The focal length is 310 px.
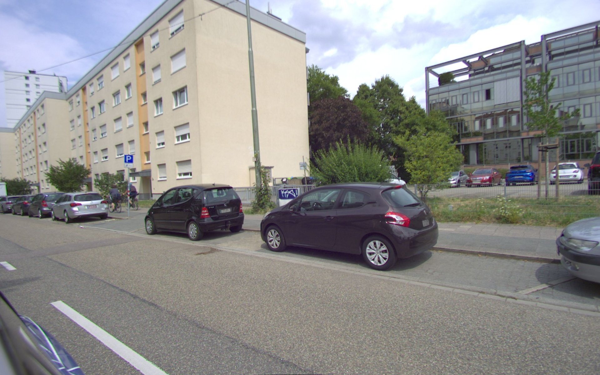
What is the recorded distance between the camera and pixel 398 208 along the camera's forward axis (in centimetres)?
520

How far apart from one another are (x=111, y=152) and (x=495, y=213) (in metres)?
37.7

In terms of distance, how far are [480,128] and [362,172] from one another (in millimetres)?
36921

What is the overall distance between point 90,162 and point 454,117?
50722mm

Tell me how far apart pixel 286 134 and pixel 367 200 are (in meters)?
24.6

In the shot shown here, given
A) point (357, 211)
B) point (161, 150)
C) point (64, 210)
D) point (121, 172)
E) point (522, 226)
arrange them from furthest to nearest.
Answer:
point (121, 172), point (161, 150), point (64, 210), point (522, 226), point (357, 211)

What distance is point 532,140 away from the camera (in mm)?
38528

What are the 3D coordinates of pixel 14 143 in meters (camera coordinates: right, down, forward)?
(-64.20, -9.55, 71.26)

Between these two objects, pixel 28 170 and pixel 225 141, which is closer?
pixel 225 141

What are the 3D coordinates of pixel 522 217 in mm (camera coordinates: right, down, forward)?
(6278, 846, 8619)

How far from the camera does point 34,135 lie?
53.7 m

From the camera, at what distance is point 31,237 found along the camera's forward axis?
10664 mm

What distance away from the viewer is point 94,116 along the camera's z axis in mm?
38992

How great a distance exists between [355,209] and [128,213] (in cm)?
1634

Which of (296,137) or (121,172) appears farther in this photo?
(121,172)

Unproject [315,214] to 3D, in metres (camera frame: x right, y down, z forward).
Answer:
(0.40, 0.54, 6.10)

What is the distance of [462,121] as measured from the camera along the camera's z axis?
4377cm

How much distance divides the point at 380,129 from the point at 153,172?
29.2m

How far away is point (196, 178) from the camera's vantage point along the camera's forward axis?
76.3 feet

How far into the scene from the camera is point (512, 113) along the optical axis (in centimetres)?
3990

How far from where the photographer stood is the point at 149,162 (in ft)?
96.3

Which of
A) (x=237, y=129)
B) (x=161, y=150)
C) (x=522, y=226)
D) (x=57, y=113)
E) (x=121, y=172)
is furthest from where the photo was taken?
(x=57, y=113)

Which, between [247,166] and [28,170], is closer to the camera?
[247,166]
